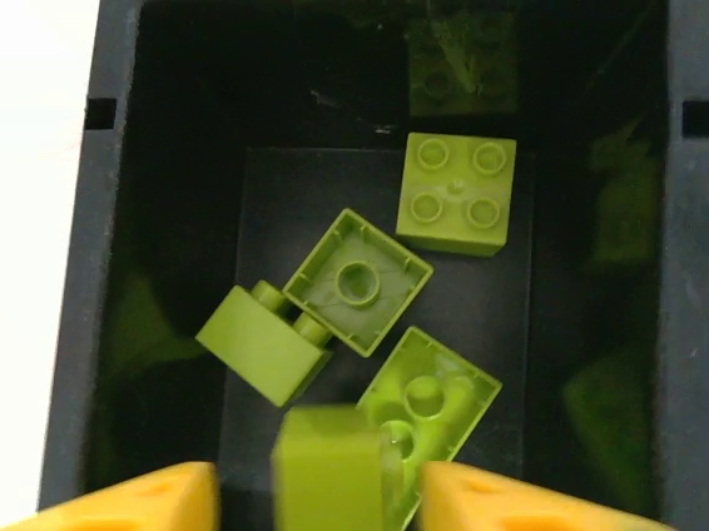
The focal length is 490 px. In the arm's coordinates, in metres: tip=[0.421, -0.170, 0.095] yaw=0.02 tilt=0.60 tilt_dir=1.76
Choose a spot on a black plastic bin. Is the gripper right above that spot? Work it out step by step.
Black plastic bin: at (74, 313)
Going straight down, the gripper lands at: (339, 436)
Offset right in the picture: about -0.048 m
Offset up in the picture: about 0.034 m
Picture right, in the arm's axes = (cos(yaw), sin(yaw)) = (cos(0.02), sin(0.02)) = (1.000, 0.020)
Picture up, in the arm's axes = (-sin(yaw), cos(yaw)) = (-0.020, 1.000)
Move = offset right * picture right + offset up * picture up = -0.048 * (1.000, 0.020) + 0.034 * (-0.020, 1.000) = (-0.049, 0.033) m
Goal = tip + move = (0.421, -0.170) + (-0.049, 0.033) = (0.372, -0.137) m
Length of the move = sqrt((-0.049)^2 + 0.033^2) = 0.059 m
Lined up (within 0.02 m)? 0.059 >= 0.02, so no
